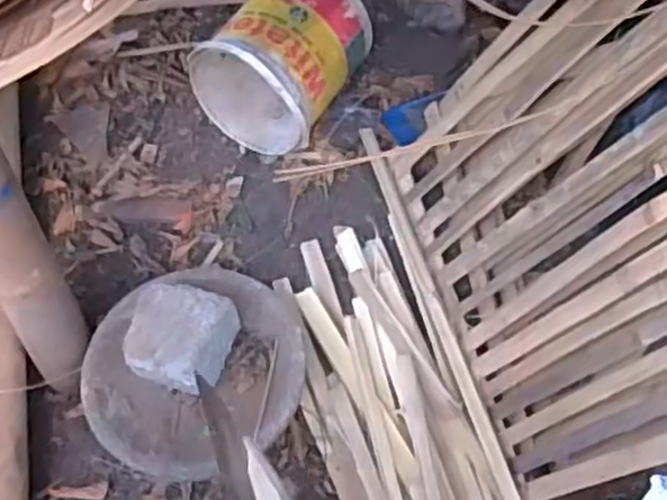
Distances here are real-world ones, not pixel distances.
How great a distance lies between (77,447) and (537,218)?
57.7 centimetres

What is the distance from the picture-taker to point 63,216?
41.14 inches

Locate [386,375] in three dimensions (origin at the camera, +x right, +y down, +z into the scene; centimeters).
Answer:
(6.0, 14.3, 89.6)

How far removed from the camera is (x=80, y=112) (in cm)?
114.4

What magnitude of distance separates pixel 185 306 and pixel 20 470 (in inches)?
9.76

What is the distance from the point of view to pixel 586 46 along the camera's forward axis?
825 mm

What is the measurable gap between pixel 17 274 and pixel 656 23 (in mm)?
650

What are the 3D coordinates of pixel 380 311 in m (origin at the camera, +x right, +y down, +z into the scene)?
(0.054, 0.071, 0.909)

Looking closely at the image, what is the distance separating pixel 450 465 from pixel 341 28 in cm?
56.6

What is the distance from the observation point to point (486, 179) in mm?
915

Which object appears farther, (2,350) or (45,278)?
(2,350)

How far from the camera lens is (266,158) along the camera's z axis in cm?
109.8

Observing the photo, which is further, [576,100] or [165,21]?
[165,21]

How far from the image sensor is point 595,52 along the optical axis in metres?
0.816

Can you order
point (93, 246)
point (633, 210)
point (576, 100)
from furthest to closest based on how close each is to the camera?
point (93, 246) → point (576, 100) → point (633, 210)

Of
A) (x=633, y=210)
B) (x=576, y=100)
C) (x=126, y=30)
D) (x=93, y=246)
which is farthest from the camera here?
(x=126, y=30)

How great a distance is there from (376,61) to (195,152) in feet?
0.980

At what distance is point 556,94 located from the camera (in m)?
0.851

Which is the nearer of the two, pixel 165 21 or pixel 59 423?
pixel 59 423

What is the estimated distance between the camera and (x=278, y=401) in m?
0.851

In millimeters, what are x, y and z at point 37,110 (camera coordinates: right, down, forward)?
(-426, -200, 1132)

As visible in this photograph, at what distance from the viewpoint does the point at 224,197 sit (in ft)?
3.495

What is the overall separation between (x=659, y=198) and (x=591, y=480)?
277 millimetres
